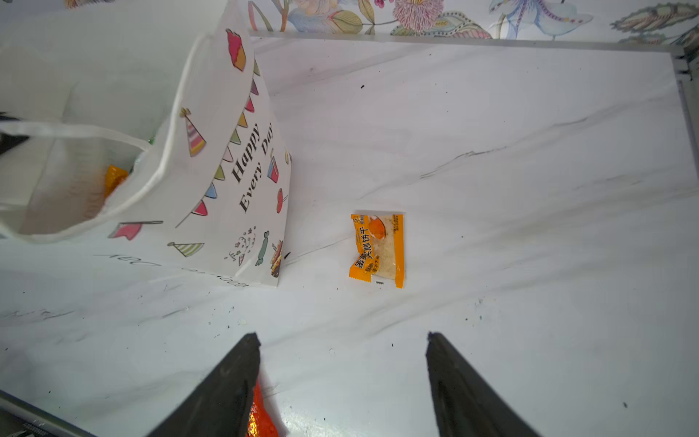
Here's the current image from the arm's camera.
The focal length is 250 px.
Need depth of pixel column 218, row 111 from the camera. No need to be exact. Depth: 17 centimeters.
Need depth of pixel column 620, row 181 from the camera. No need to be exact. Depth: 34 centimeters.
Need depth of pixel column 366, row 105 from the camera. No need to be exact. Depth: 45 centimeters.
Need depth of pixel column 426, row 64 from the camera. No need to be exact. Depth: 46 centimeters.
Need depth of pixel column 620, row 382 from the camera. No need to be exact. Depth: 28 centimeters.
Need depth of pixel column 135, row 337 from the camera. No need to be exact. Depth: 37 centimeters.
